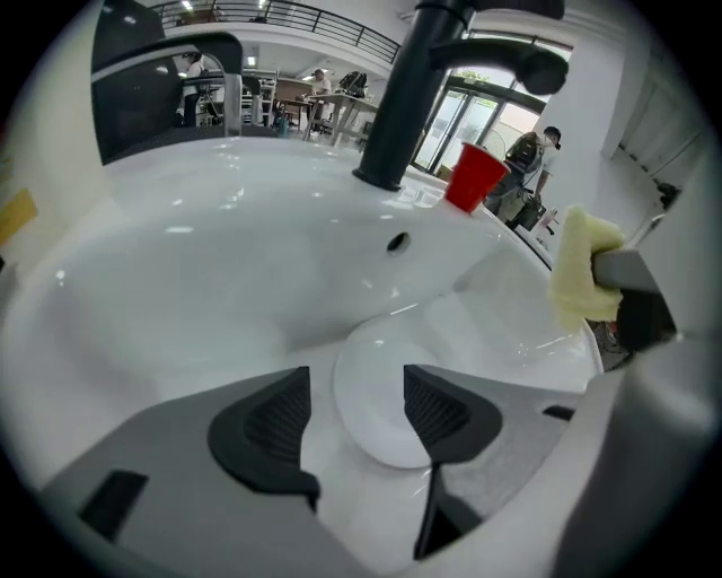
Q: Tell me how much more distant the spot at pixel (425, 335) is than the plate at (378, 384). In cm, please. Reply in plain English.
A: The difference in camera distance, the spot at pixel (425, 335) minus the plate at (378, 384), is 5.1 cm.
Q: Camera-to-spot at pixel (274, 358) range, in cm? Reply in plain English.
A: The spot at pixel (274, 358) has a depth from the camera of 12.9 cm.
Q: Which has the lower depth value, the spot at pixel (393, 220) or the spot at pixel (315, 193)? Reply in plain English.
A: Looking at the spot at pixel (393, 220) and the spot at pixel (315, 193), what sits nearer the lens is the spot at pixel (315, 193).
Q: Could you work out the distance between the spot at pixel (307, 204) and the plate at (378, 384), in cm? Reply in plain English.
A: The plate at (378, 384) lies at a distance from the spot at pixel (307, 204) of about 16.0 cm.
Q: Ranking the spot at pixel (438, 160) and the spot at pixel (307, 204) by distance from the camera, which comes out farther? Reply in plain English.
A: Between the spot at pixel (438, 160) and the spot at pixel (307, 204), the one lying at greater depth is the spot at pixel (438, 160).
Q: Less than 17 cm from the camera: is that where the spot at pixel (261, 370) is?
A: Yes.
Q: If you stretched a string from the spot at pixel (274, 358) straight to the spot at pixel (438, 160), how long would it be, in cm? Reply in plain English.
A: A string stretched from the spot at pixel (274, 358) to the spot at pixel (438, 160) would measure 494.8 cm.
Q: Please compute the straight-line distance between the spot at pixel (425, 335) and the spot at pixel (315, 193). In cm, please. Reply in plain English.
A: The vector from the spot at pixel (425, 335) to the spot at pixel (315, 193) has a length of 19.2 cm.
